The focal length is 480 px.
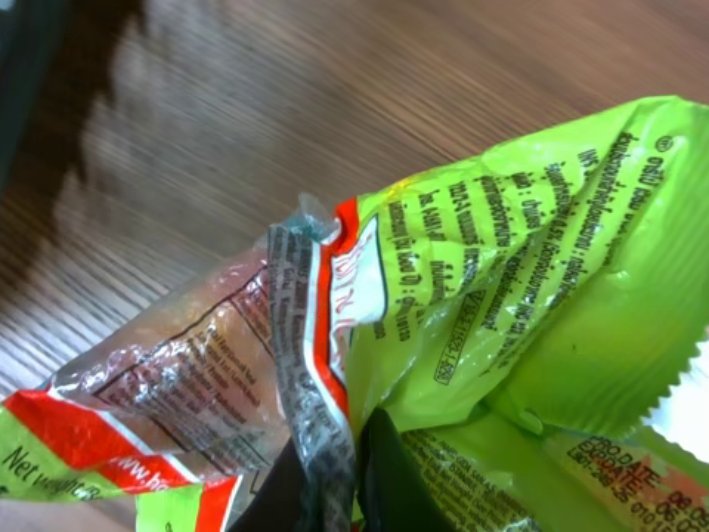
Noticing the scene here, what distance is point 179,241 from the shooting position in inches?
9.27

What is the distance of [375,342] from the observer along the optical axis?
0.317 ft

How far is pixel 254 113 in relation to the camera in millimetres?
227

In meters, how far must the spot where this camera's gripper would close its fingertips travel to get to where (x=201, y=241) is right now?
0.164

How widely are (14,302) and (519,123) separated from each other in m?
0.266

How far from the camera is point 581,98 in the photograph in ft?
0.728

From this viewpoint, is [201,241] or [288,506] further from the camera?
[201,241]

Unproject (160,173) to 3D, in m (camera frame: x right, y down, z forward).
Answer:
(-0.095, -0.045, 0.232)

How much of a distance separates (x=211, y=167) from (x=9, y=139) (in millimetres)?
89

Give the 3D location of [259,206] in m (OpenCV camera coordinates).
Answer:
(-0.046, -0.029, 0.232)

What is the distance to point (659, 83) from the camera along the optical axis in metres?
0.220

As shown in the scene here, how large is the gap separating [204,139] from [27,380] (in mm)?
158

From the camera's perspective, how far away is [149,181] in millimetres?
232

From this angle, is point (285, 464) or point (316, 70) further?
point (316, 70)

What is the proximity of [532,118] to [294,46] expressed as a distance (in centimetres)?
11.6

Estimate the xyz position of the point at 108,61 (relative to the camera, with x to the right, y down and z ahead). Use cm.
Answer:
(-11.8, -9.8, 22.6)

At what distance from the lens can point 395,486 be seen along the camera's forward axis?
0.065m

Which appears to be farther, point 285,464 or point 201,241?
point 201,241

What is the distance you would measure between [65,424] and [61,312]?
172 mm

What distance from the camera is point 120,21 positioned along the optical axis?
0.735ft

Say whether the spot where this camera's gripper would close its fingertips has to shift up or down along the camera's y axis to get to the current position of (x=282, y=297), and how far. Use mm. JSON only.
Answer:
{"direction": "up", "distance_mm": 28}

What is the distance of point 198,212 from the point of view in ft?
0.765

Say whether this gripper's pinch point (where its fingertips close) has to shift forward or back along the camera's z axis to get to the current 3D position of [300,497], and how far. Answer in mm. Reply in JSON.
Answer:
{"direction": "back", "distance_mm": 31}

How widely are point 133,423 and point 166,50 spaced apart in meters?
0.190

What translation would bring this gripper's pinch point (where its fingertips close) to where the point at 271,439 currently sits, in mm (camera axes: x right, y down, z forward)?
(-16, 4, 8)
